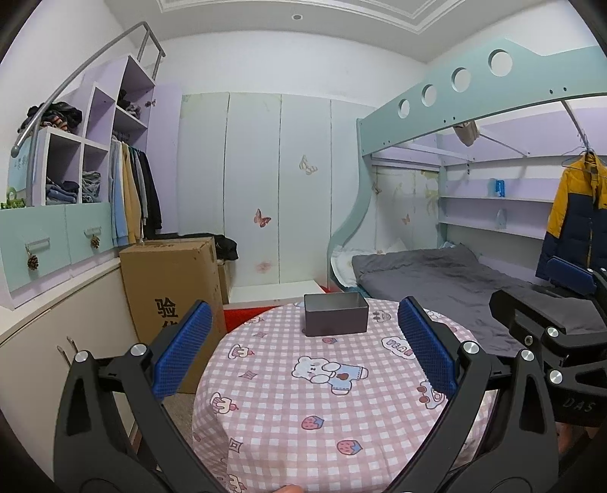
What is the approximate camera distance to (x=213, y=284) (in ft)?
3.39

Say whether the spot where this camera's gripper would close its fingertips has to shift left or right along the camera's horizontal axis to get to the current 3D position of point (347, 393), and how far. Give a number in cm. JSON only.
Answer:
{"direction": "right", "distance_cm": 6.7}

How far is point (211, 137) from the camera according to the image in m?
1.49

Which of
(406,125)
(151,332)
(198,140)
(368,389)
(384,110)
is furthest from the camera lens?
(198,140)

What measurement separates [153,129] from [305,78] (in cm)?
124.2

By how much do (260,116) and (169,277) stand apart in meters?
1.28

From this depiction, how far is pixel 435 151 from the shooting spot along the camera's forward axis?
1443mm

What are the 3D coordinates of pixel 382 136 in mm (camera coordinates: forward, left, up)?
(1383, -507, 634)

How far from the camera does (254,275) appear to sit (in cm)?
168.8

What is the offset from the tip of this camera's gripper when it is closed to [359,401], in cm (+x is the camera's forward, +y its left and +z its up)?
(15.2, -8.2, -22.0)

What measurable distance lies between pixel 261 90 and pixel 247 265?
4.402ft

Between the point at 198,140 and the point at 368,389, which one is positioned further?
the point at 198,140

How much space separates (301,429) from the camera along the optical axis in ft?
0.77

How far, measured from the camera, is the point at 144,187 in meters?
1.17

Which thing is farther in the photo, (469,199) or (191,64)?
(469,199)

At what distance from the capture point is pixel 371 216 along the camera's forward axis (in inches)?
72.16

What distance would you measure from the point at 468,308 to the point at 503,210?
944mm

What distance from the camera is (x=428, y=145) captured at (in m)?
1.88

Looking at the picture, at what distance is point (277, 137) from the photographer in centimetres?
160.3

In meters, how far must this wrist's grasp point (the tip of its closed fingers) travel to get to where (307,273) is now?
1.67

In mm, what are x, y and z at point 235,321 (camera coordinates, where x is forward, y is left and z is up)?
(1321, 427, -537)

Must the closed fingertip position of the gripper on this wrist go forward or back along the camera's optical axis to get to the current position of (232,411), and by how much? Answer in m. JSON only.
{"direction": "forward", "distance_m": 0.128}

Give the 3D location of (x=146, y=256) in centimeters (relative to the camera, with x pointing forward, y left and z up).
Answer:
(84.2, 68.3, -9.6)

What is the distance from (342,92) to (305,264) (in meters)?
1.44

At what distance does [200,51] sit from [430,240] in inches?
104.77

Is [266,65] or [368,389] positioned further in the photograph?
[266,65]

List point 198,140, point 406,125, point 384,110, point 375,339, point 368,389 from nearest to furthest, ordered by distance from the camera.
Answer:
point 368,389 < point 375,339 < point 406,125 < point 384,110 < point 198,140
